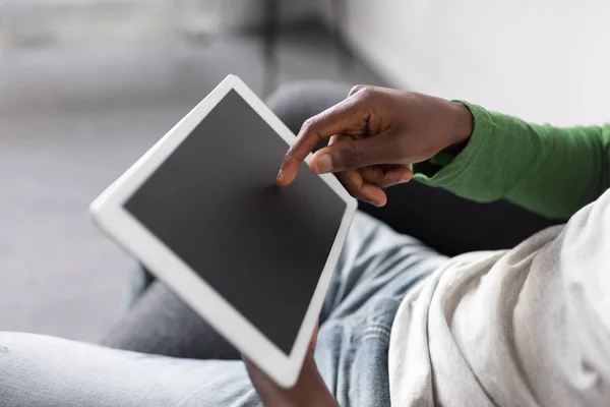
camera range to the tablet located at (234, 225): 67.3 cm.
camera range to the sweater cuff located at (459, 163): 84.7 cm.
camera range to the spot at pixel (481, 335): 74.3 cm.
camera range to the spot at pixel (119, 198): 60.9 cm.
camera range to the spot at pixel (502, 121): 87.0 cm.
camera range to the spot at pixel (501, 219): 101.6 cm.
